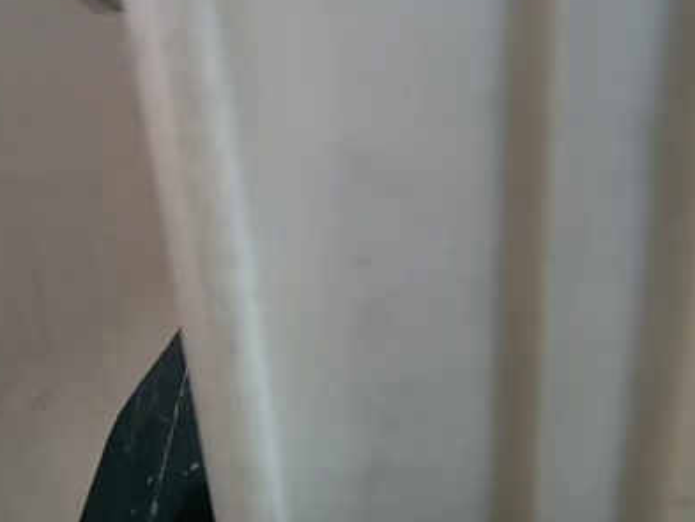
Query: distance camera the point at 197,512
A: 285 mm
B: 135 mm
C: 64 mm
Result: C
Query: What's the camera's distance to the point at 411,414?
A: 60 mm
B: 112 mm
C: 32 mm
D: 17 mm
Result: A
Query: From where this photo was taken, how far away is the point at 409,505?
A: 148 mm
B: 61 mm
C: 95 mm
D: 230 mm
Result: B
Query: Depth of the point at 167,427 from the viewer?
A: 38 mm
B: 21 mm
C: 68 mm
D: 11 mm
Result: C
